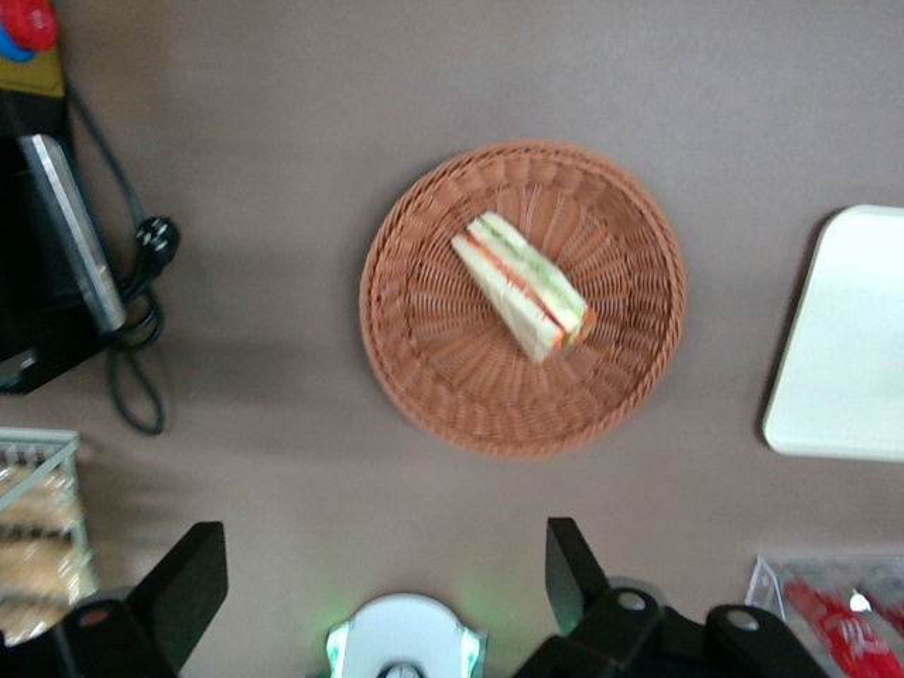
After spinning the image half a turn, is the cream tray at pixel column 848, row 353 on the left-hand side?
Options: yes | no
=> yes
When adding a border on one side to centre the cream tray at pixel column 848, row 353, which side is left without a border, right or left?
Options: right | left
=> left
